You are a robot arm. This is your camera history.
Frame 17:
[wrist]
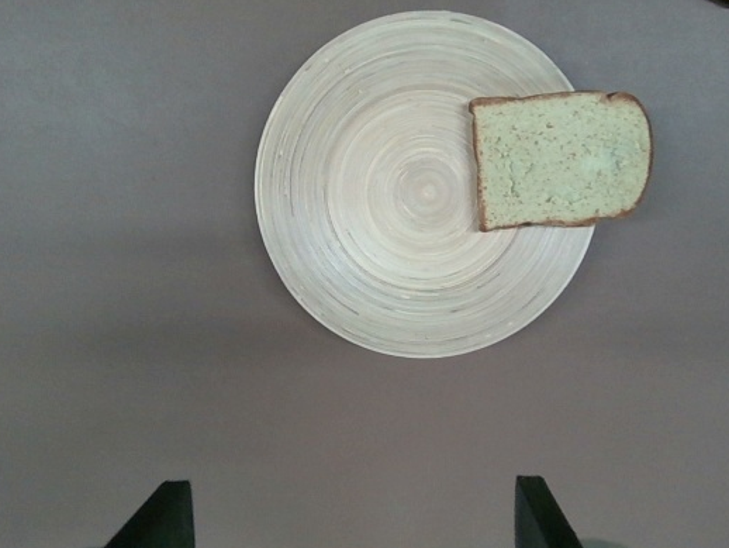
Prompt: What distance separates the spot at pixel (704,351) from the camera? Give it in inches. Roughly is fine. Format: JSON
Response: {"result_in": 21}

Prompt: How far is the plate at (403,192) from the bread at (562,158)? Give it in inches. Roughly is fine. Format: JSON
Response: {"result_in": 6}

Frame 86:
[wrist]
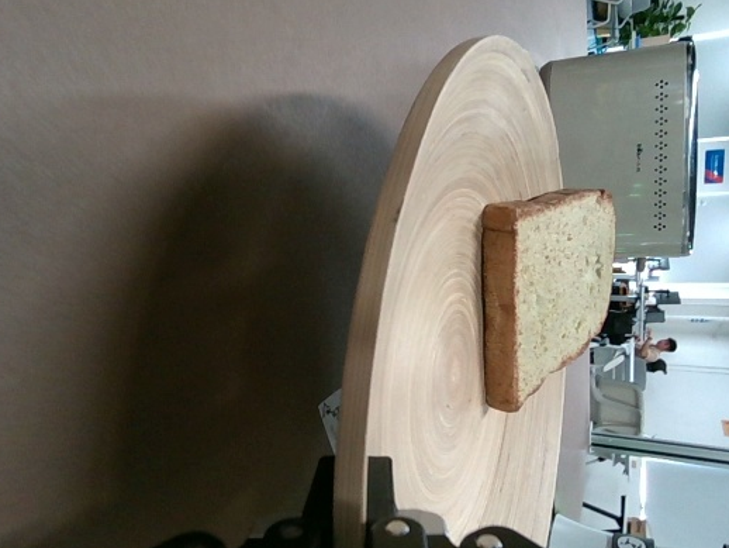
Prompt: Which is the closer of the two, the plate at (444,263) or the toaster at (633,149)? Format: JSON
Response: {"result": "plate"}

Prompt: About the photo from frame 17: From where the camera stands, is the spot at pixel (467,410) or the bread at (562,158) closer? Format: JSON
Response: {"result": "bread at (562,158)"}

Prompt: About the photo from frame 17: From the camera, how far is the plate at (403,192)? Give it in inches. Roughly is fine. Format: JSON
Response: {"result_in": 20}

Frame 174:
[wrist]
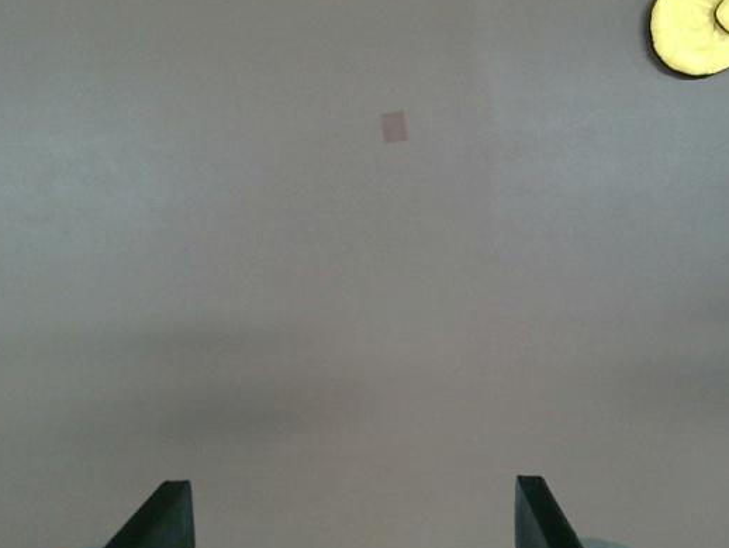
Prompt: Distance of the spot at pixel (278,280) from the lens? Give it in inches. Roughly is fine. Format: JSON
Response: {"result_in": 23}

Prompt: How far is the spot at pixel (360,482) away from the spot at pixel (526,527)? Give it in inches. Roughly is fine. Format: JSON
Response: {"result_in": 19}

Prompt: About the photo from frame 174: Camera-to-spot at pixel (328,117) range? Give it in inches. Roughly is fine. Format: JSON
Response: {"result_in": 22}

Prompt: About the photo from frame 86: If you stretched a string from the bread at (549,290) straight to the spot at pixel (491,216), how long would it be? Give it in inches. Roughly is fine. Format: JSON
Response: {"result_in": 2}

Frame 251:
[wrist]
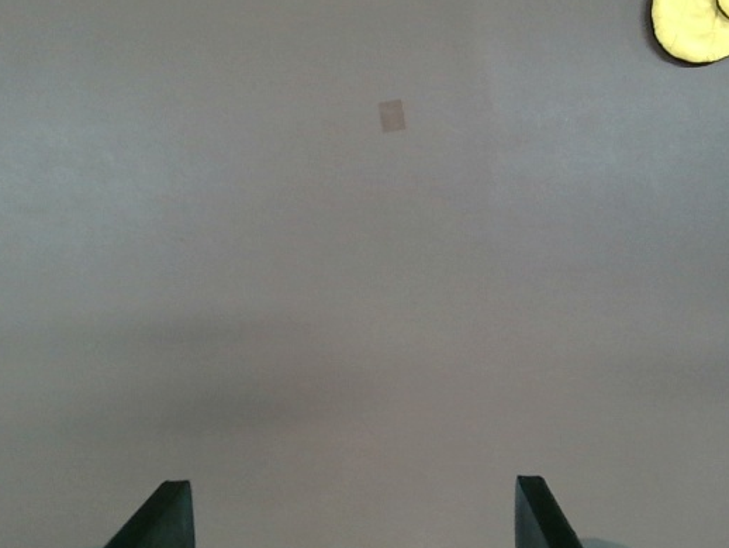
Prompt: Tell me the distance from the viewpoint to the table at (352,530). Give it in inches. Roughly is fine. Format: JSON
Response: {"result_in": 24}

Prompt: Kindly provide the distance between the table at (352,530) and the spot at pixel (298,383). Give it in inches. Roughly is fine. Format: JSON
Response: {"result_in": 7}

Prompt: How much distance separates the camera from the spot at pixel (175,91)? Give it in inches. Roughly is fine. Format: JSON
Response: {"result_in": 22}

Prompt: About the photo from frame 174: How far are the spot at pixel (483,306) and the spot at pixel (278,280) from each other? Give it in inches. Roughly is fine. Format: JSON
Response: {"result_in": 8}

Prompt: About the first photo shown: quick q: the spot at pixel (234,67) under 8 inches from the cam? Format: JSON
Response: {"result": false}

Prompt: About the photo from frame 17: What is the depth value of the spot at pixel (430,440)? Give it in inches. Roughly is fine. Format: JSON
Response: {"result_in": 22}

